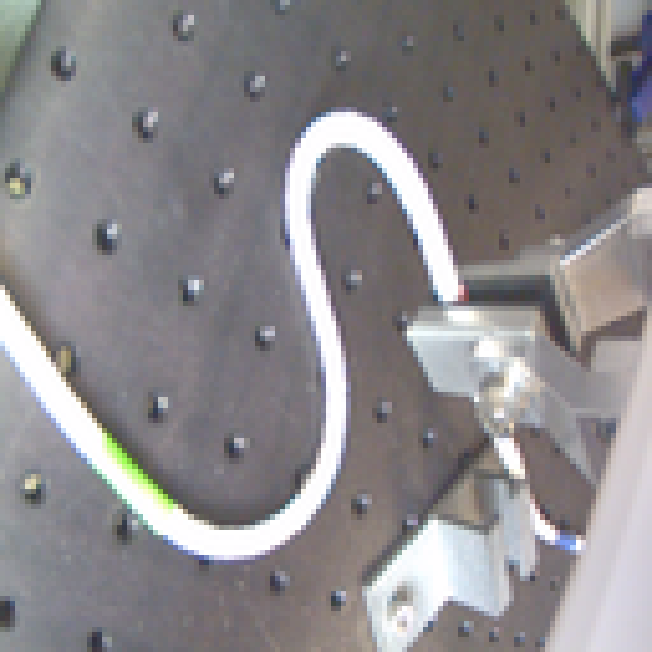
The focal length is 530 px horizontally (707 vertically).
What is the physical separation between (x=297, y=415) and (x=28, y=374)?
77 millimetres

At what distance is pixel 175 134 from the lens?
13.4 cm

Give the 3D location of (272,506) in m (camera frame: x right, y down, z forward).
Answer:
(-0.014, 0.040, 0.151)

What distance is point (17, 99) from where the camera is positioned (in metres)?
0.11

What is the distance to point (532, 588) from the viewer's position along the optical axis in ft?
0.79

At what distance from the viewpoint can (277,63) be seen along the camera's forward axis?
0.15 m

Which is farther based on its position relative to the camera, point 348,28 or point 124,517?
point 348,28

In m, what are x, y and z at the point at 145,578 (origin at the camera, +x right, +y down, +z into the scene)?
(-0.045, 0.049, 0.127)

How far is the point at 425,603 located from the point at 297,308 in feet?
0.32

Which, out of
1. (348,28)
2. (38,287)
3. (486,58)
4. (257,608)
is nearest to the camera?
(38,287)

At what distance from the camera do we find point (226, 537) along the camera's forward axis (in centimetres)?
13.6

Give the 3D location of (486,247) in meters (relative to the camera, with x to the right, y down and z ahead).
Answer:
(0.069, -0.024, 0.215)

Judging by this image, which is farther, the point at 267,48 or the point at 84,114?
the point at 267,48

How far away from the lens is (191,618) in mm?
135

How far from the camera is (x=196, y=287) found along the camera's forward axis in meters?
0.14

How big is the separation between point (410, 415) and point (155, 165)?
0.351 feet

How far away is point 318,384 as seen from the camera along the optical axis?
0.16m

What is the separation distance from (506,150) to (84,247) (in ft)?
0.60

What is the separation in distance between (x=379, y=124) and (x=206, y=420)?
0.314 ft

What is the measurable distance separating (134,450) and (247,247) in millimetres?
52

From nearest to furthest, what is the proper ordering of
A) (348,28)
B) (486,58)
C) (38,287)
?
(38,287)
(348,28)
(486,58)

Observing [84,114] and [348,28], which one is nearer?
[84,114]

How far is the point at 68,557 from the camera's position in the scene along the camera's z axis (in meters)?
0.12
